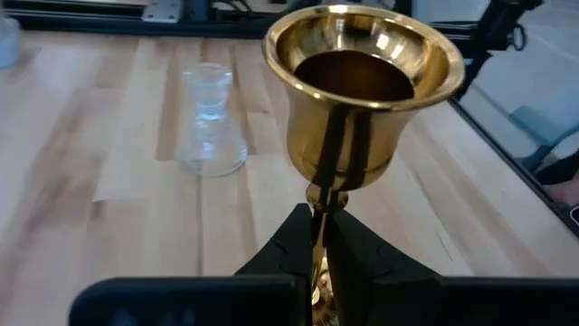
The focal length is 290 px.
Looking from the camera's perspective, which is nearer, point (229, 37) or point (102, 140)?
point (102, 140)

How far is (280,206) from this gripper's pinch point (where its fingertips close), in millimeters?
161

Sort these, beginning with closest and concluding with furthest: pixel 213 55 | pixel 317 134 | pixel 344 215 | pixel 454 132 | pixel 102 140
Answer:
1. pixel 317 134
2. pixel 344 215
3. pixel 102 140
4. pixel 454 132
5. pixel 213 55

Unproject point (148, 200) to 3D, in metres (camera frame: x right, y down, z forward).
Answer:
(-0.124, 0.030, 0.253)

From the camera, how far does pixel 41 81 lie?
0.34 m

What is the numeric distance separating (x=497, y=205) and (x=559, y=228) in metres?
0.06

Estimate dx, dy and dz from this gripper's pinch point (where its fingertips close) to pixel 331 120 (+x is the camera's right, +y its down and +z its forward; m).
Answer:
(-0.001, -0.029, -0.042)

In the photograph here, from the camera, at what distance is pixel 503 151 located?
1.235 feet

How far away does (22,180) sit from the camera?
0.816ft

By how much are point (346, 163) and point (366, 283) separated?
2.9 centimetres

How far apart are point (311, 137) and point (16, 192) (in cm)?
28.8

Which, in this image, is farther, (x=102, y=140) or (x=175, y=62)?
(x=175, y=62)

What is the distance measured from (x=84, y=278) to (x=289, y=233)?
0.20 m

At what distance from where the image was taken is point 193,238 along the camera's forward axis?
23.4cm

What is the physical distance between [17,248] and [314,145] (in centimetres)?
25.3

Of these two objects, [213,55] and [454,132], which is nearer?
[454,132]

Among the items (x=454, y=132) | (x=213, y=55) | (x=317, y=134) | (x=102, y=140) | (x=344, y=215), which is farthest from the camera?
(x=213, y=55)

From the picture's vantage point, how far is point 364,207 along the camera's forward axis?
0.923 ft

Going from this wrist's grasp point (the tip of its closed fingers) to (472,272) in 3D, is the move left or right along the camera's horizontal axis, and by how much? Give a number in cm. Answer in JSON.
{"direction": "right", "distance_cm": 14.5}

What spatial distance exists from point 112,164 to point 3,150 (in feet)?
0.32

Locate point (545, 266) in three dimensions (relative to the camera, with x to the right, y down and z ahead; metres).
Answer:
(0.230, 0.091, 0.263)

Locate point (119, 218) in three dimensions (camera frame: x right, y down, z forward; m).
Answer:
(-0.141, 0.043, 0.237)

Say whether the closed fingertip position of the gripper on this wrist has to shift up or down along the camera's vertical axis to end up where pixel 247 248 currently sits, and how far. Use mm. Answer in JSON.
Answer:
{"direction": "down", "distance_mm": 47}

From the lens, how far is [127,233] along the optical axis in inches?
9.03

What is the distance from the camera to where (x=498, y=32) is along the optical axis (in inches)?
23.52

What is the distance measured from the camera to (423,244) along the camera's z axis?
0.856ft

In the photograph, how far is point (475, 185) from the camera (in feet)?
1.07
